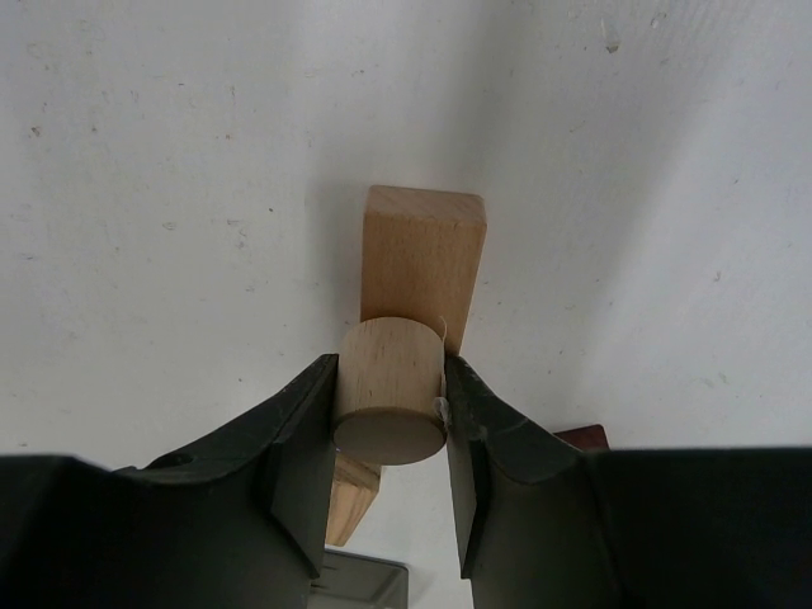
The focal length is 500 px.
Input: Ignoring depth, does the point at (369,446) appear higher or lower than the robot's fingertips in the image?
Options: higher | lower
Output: lower
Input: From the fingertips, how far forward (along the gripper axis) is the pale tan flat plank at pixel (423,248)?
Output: 8 mm
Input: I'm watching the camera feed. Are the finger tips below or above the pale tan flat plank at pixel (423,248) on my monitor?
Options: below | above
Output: below
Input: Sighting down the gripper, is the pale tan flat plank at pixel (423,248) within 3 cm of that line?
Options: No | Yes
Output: No
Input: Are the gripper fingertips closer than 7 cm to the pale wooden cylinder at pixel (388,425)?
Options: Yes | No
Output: Yes
